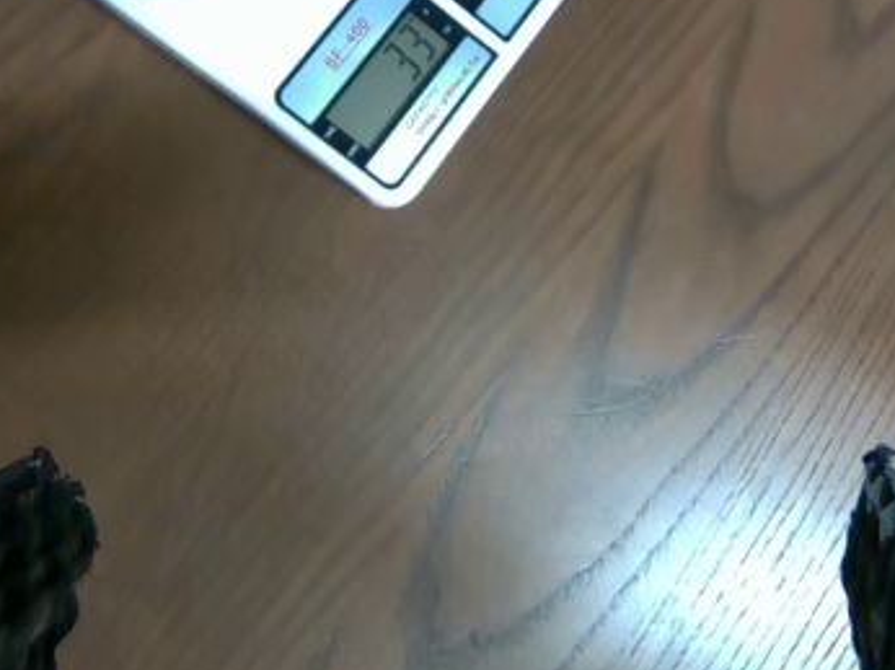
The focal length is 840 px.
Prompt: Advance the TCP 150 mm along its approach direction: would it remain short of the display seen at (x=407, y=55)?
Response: yes

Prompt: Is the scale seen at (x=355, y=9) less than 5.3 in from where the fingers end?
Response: no

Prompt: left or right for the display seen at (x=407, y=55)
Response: left

